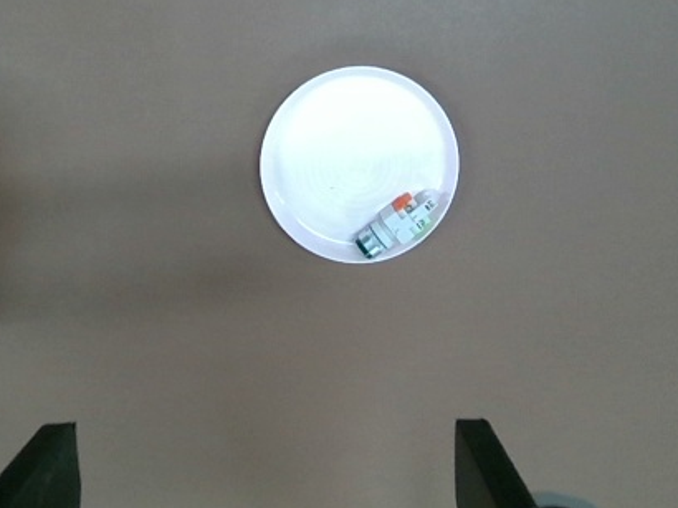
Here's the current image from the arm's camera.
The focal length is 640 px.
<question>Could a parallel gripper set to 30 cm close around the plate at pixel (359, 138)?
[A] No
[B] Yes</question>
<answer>B</answer>
